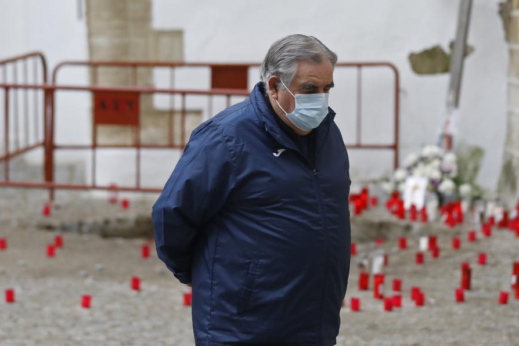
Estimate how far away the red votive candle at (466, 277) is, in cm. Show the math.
Edge pixels: (466, 265), (465, 289)
Actual size ≈ 14.1 cm
Size in pixels = √((466 − 465)² + (289 − 265)²) = 24 px
Focal length ≈ 2260 px
Distance from the camera = focal length × actual size / size in pixels = 2260 × 14.1 / 24 = 1327.8 cm
